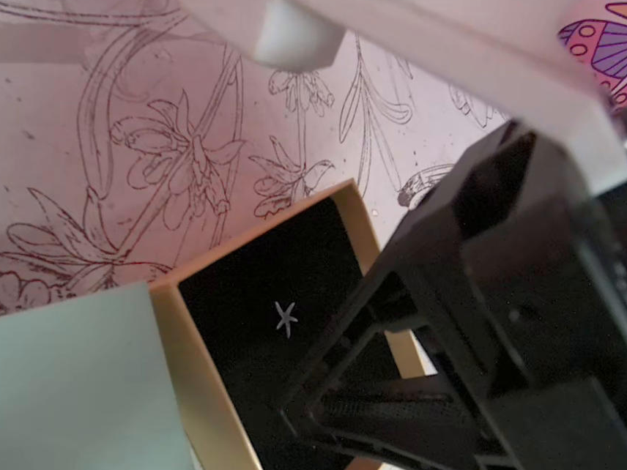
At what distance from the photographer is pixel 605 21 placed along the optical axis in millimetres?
499

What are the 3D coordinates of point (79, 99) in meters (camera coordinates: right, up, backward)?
(-0.072, 0.038, -0.152)

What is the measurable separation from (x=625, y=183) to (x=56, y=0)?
157mm

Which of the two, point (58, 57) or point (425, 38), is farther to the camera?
point (58, 57)

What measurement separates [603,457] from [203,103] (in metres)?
0.162

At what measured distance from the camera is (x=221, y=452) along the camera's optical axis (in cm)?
14.0

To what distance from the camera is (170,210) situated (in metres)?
0.165

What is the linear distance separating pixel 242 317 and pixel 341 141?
4.47 inches

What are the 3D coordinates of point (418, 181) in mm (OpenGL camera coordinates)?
(57, 26, -281)

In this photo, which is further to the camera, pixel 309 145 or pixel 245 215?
pixel 309 145

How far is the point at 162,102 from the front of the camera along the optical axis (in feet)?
0.566

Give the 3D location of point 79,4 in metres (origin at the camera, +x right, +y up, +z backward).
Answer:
(-0.074, 0.066, -0.159)

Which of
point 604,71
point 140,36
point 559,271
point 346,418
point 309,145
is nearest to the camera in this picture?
point 559,271

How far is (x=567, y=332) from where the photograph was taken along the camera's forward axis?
6.1cm

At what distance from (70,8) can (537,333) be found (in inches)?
6.26

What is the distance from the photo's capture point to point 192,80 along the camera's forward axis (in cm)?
18.4

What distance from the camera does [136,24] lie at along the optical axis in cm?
17.3

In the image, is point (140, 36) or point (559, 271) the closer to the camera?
point (559, 271)

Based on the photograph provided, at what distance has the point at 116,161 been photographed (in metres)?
0.155

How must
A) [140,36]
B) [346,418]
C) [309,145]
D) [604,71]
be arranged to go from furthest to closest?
[604,71] → [309,145] → [140,36] → [346,418]

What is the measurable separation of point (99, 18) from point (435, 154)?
19.7 centimetres

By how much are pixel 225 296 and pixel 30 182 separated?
0.062 m

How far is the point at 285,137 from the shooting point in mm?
212
